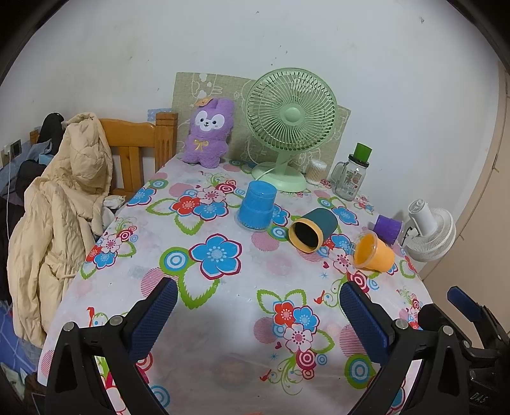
Can you estimate how wide the blue cup at (255, 211) actually is? (Unit: centimetres) Reply in plain English. -> To grasp the blue cup at (255, 211), the gripper must open about 5.8 cm.
